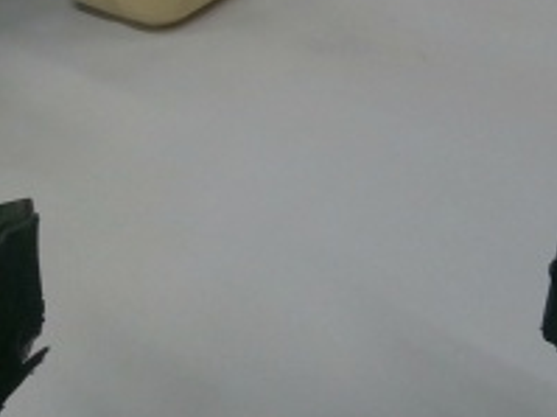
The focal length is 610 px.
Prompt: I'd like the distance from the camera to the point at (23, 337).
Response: The point at (23, 337) sits about 84 mm away.

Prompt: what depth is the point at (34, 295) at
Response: I'd say 87 mm.

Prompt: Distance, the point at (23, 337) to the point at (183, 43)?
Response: 238 mm or so.

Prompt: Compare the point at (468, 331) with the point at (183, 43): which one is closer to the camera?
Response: The point at (468, 331), by the look of it.

